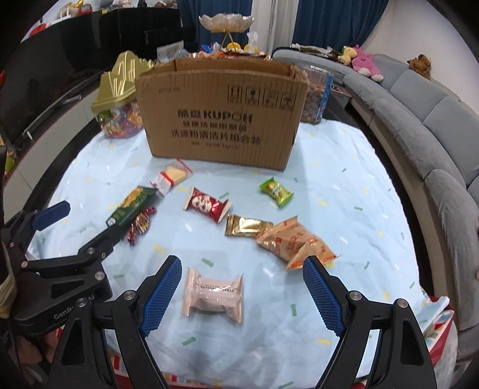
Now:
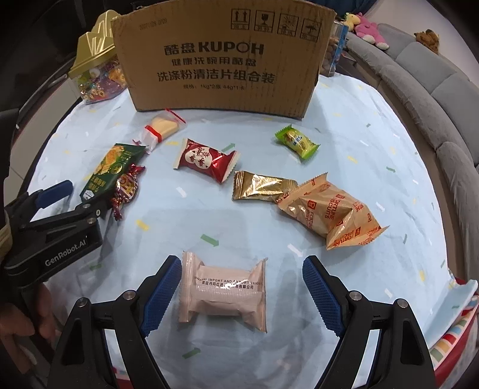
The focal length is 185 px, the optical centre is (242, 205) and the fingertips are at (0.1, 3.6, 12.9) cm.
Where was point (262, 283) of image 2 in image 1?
[240, 289]
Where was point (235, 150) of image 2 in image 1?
[228, 199]
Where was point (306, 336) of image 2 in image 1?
[275, 334]
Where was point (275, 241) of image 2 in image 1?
[253, 264]
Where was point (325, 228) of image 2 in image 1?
[288, 256]
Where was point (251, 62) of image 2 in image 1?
[243, 128]
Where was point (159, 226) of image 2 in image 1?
[170, 250]
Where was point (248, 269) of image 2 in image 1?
[232, 281]
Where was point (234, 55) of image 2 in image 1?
[230, 122]
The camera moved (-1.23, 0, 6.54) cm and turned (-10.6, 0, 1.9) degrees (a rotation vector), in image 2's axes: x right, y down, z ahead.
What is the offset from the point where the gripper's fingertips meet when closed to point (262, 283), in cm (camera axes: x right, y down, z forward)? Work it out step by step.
In image 1: (240, 289)
Lens distortion: too large to triangulate
Depth ≈ 11.0 cm
Right of the camera ≈ 1.3 cm
Down from the camera ≈ 4.9 cm
Offset = (right, down, depth) − fingertips = (1.3, 4.9, 11.0) − (0.1, 3.6, 12.9) = (1.2, 1.3, -1.9) cm
If I closed now, would that point be between the fingertips? yes
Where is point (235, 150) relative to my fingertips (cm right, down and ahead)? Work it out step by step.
In image 1: (228, 199)
Lens distortion: small
Without the rotation = (228, 199) rotated by (10.6, 0, -1.9) degrees = (227, 165)
Disparity in y = 165 − 150 = 15 px
Pixels from centre = 165 − 205 = -40 px
Depth = (focal length × move down − pixels from centre × move ahead) ÷ disparity = (185 × 0 − (-40) × 6.54) ÷ 15 = (0 − (-261.6)) ÷ 15 = 261.6 ÷ 15 = 17.4 cm
Right of the camera ≈ -0.6 cm
Down from the camera ≈ -5.4 cm
Offset = (right, down, depth) − fingertips = (-0.6, -5.4, 17.4) − (0.1, 3.6, 12.9) = (-0.7, -9.0, 4.5) cm
If I closed now, would that point be between the fingertips? no
